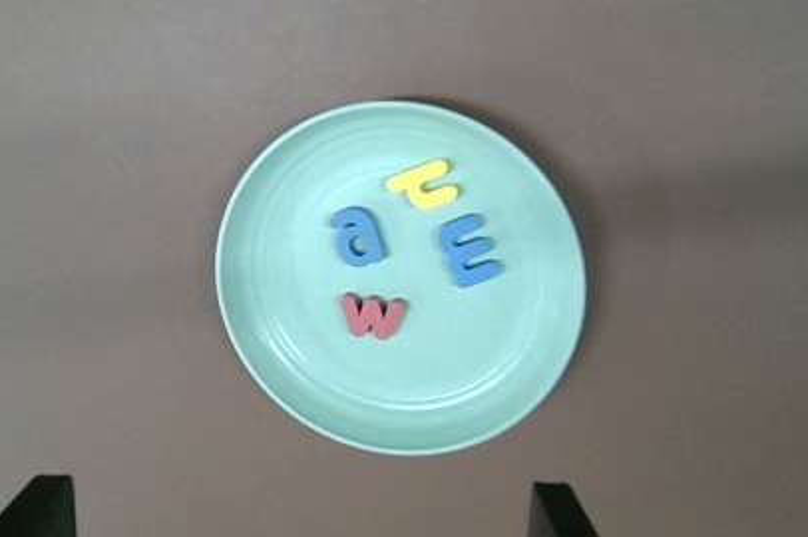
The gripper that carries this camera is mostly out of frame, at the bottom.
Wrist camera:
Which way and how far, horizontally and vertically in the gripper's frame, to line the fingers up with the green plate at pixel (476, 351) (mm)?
79 millimetres right, then 29 millimetres down

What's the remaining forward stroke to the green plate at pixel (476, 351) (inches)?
10.5 inches

